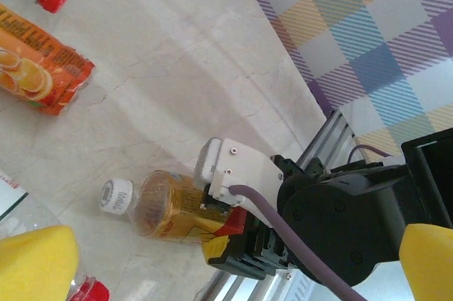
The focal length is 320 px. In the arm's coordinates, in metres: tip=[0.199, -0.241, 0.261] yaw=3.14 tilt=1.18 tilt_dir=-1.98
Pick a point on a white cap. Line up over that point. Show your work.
White cap: pixel (117, 192)
Where the gripper would land: (14, 293)
Gap right in the picture ≈ 0.045 m
Gap up in the picture ≈ 0.078 m
Picture right, in the arm's axes = (cos(yaw), sin(yaw)) = (cos(3.14), sin(3.14)) = (-1.000, 0.002)
Picture up, in the arm's axes = (-sin(yaw), cos(yaw)) = (-0.002, -1.000)
Move = gap right × picture right + gap up × picture up = 0.045 × (-1.000, 0.002) + 0.078 × (-0.002, -1.000) = (-0.045, -0.078) m
New position = tip + move = (0.199, -0.241) + (-0.045, -0.078) = (0.154, -0.319) m
Distance to move = √((-0.045)² + (-0.078)²) = 0.090 m
Lined up to begin with (within 0.02 m)? 0.090 ≥ 0.02, so no
